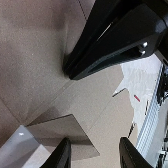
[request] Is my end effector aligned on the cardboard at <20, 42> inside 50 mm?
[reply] no
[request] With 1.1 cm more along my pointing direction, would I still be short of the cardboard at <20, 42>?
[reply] yes
